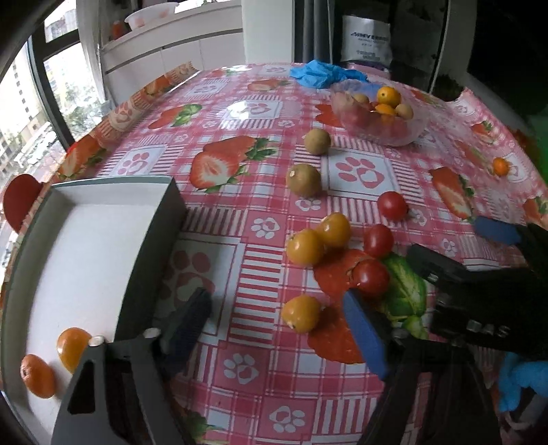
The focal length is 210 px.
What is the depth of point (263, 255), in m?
0.138
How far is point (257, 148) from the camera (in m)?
0.203
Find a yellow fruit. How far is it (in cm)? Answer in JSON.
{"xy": [301, 313], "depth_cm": 10.0}
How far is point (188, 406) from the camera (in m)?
0.085
